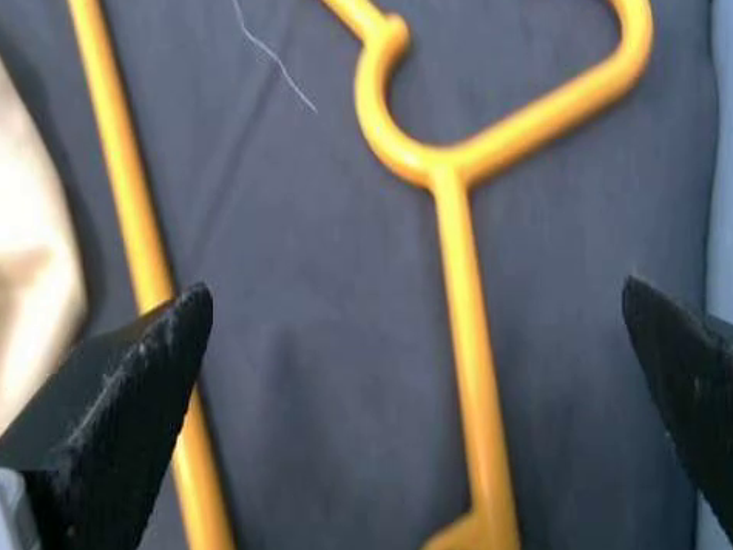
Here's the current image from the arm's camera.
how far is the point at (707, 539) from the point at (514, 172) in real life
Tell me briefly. Best guess: 10.5 cm.
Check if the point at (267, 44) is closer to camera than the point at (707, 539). No
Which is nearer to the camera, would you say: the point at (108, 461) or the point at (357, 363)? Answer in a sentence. The point at (108, 461) is closer.
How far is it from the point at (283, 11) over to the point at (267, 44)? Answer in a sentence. My estimate is 1.4 cm.
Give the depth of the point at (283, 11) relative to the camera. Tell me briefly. About 20.7 cm.
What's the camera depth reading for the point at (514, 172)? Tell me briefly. 18.4 cm, roughly.
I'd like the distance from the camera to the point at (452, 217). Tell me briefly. Estimated at 17.1 cm.
